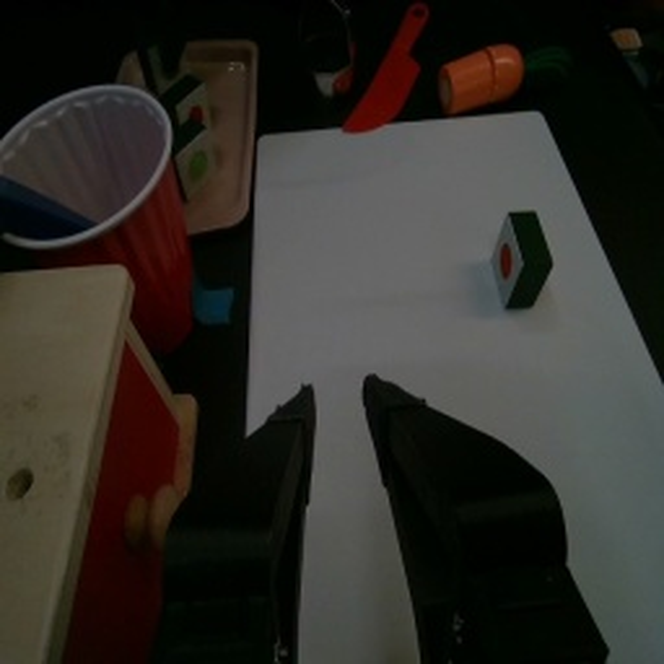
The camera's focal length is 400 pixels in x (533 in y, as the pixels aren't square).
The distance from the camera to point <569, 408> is 24 centimeters.
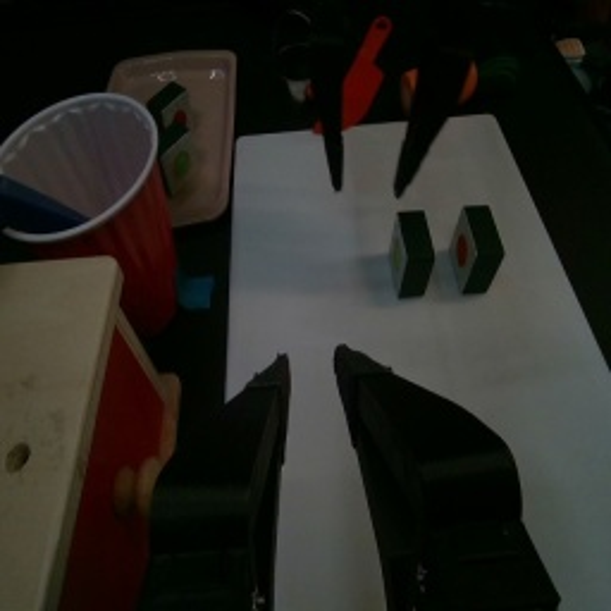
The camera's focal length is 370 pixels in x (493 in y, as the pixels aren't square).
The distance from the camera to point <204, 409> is 25 centimeters.
